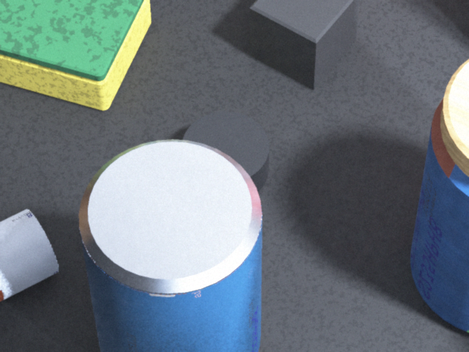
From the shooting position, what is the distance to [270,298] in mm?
721

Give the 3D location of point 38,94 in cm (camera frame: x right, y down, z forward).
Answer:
(-10.1, -4.2, 78.9)

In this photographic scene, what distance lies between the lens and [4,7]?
2.566 ft

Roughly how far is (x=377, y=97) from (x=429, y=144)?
145mm

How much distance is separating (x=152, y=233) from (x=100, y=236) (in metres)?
0.021

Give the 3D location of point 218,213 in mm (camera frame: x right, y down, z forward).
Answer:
(-7, 15, 616)

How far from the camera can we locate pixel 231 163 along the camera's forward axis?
63.0cm

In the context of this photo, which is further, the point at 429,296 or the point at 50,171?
the point at 50,171

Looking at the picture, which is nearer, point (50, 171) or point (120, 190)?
point (120, 190)

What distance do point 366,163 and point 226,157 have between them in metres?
0.146

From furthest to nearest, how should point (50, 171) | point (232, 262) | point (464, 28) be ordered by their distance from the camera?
point (464, 28)
point (50, 171)
point (232, 262)

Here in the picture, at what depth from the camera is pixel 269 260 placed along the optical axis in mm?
732

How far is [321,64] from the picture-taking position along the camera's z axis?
778 millimetres

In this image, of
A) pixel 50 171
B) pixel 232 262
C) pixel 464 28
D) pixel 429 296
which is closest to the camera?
pixel 232 262

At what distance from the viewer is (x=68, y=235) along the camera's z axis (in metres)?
0.741

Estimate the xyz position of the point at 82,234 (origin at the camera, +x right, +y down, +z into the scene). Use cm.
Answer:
(-6.1, 2.3, 61.6)

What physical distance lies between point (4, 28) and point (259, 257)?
217 mm

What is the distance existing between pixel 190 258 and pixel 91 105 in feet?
0.645

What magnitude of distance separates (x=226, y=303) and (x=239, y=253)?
0.026m

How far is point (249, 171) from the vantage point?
0.738 metres

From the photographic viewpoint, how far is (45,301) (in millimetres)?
721

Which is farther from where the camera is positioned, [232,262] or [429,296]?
[429,296]

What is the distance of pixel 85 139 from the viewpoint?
773 millimetres
